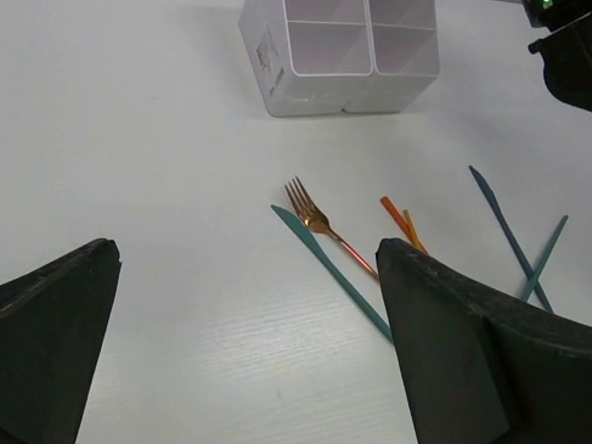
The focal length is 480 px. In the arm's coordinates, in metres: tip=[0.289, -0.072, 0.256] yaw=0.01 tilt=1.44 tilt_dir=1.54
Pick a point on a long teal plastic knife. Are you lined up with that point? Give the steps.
Long teal plastic knife: at (302, 231)
Going straight down, the gripper lands at: (154, 378)
Offset right in the image ≈ 0.122 m
Offset up in the image ≈ 0.139 m
Image right, in the arm's axes = (cos(yaw), sin(yaw)) = (cos(0.01), sin(0.01)) = (1.000, 0.010)
Image up, in the arm's axes = (-sin(yaw), cos(yaw)) = (-0.010, 1.000)
Move = offset right * image right + offset up * image up = 0.122 * (1.000, 0.010) + 0.139 * (-0.010, 1.000) = (0.121, 0.140) m
Goal = tip + move = (0.289, -0.072) + (0.121, 0.140) = (0.410, 0.068) m
Length of the move = sqrt(0.121^2 + 0.140^2) = 0.185 m
Lined up (within 0.02 m)? 0.185 >= 0.02, so no
